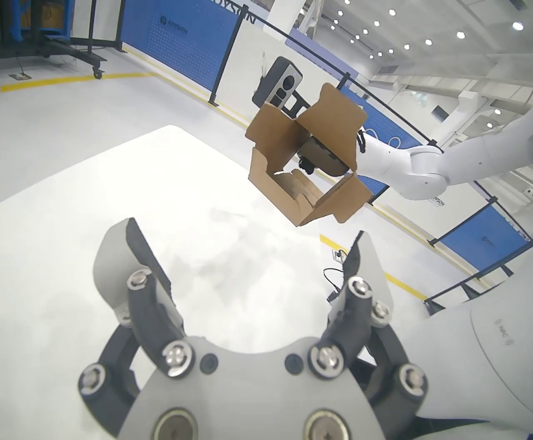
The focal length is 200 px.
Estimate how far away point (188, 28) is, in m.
2.38
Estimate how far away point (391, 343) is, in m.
0.07
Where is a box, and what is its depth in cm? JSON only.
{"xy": [335, 118], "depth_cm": 14.7}
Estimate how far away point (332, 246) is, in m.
1.82
